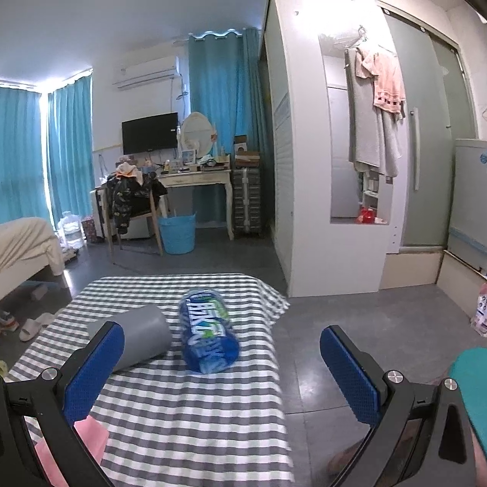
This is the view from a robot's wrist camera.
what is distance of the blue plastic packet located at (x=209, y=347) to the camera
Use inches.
9.7 in
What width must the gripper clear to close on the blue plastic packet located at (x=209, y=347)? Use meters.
0.060 m
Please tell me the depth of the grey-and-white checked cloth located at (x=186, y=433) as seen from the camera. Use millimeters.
184 mm
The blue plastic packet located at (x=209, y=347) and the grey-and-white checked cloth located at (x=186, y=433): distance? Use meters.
0.101 m
